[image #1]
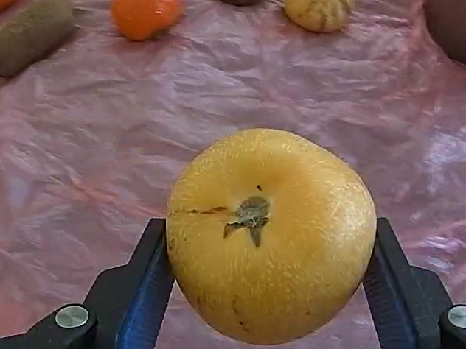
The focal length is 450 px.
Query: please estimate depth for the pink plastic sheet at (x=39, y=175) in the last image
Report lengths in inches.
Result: 8.6 inches
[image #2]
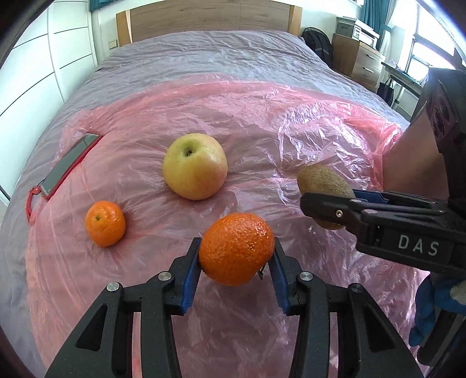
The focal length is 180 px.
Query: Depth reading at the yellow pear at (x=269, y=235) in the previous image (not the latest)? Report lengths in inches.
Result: 3.6 inches
